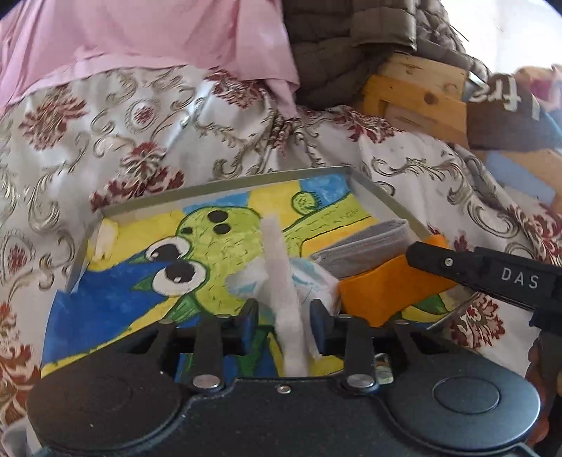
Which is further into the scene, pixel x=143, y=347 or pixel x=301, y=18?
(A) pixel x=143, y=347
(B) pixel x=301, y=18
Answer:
(B) pixel x=301, y=18
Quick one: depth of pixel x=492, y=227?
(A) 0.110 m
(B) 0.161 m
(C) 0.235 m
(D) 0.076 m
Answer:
(C) 0.235 m
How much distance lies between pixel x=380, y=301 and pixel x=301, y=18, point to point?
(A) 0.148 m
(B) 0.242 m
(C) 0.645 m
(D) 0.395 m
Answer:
(C) 0.645 m
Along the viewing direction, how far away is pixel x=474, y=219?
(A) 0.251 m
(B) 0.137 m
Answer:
(A) 0.251 m
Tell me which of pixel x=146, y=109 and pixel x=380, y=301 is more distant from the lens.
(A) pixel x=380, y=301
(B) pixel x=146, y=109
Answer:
(B) pixel x=146, y=109
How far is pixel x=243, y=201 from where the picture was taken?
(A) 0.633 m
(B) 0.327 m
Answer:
(B) 0.327 m
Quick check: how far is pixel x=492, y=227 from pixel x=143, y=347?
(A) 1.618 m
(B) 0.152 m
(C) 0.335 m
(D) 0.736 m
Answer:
(C) 0.335 m
